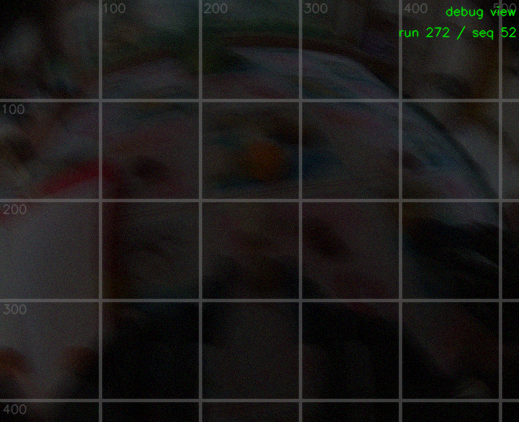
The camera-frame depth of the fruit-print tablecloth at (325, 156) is nineteen centimetres.
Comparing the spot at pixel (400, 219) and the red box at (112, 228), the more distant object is the spot at pixel (400, 219).
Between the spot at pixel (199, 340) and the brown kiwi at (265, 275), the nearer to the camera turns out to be the spot at pixel (199, 340).
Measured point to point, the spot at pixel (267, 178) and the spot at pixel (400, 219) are thirteen centimetres apart.
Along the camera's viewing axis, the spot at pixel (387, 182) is seventeen centimetres out.
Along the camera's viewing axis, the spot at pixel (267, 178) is fifteen centimetres out.
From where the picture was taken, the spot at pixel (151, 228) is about fourteen centimetres away.
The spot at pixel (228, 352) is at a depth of ten centimetres.
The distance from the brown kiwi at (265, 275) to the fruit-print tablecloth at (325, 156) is fourteen centimetres.
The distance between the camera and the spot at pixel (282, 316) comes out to eleven centimetres.
